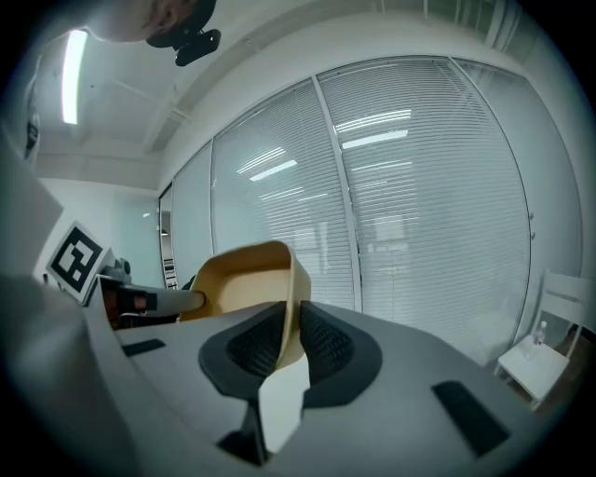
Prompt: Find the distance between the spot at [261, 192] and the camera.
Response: approximately 85.2 cm

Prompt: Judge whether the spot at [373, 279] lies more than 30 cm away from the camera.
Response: yes

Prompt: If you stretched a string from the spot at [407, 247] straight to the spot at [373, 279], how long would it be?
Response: approximately 20.8 cm

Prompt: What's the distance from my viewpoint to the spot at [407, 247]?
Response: approximately 52.0 cm

